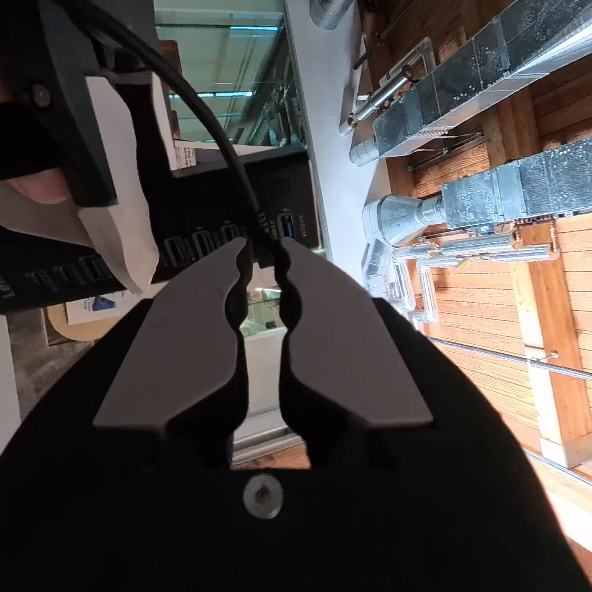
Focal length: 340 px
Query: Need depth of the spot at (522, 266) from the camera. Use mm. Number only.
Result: 2318
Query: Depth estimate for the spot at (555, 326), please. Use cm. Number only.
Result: 238.6
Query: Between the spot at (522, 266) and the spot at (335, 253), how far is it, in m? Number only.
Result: 1.403
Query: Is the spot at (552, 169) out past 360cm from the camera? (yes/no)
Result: No
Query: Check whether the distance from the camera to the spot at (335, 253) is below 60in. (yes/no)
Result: No
